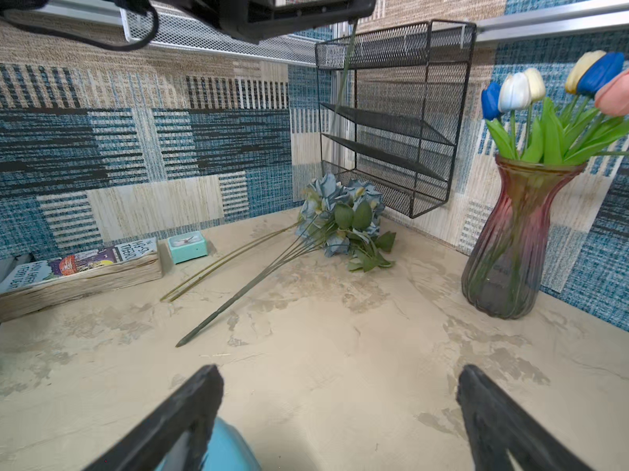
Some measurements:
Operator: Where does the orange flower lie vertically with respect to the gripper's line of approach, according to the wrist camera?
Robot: 0.084 m up
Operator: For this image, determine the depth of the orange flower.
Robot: 0.242 m
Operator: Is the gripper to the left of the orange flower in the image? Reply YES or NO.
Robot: YES
